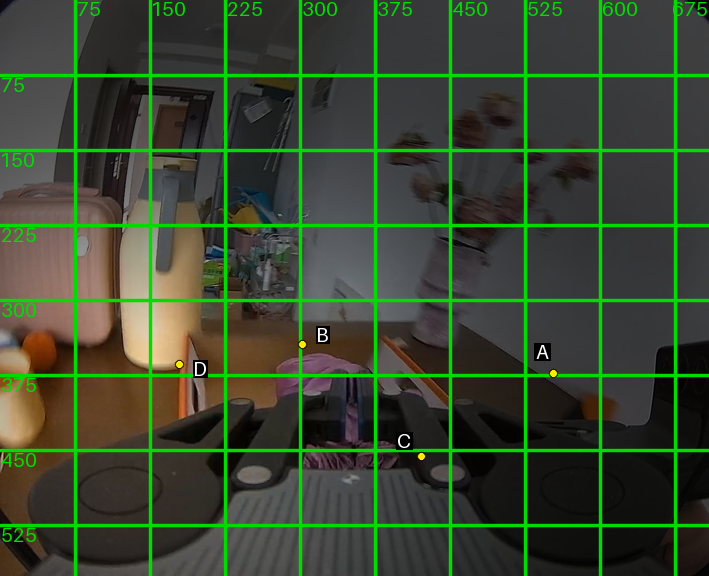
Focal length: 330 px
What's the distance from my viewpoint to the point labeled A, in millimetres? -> 667 mm
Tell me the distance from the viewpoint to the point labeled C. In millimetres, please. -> 65 mm
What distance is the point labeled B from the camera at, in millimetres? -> 497 mm
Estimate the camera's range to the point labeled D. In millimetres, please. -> 445 mm
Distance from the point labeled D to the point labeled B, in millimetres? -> 194 mm
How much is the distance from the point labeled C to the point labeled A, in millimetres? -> 772 mm
